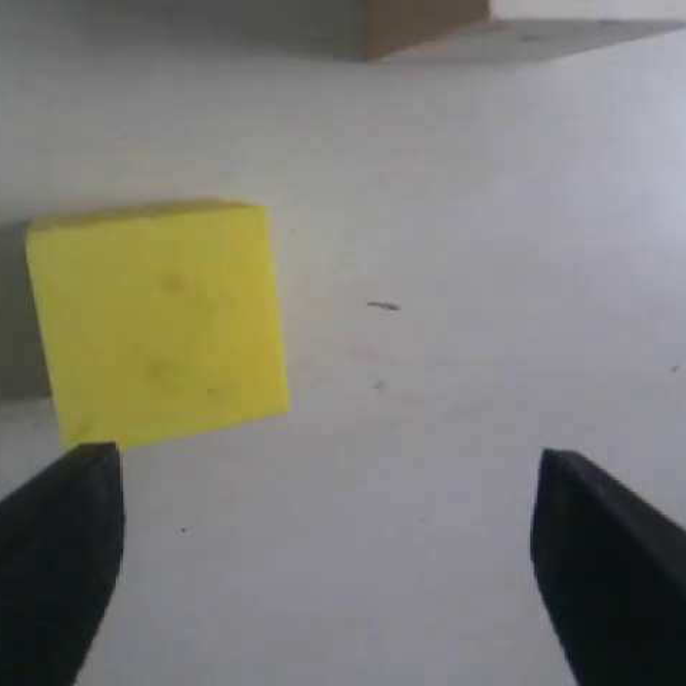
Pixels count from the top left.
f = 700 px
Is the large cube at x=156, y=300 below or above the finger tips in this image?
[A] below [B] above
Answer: [B]
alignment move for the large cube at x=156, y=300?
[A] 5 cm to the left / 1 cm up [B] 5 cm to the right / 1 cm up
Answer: [A]
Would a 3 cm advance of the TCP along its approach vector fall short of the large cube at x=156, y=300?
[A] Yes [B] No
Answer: [A]
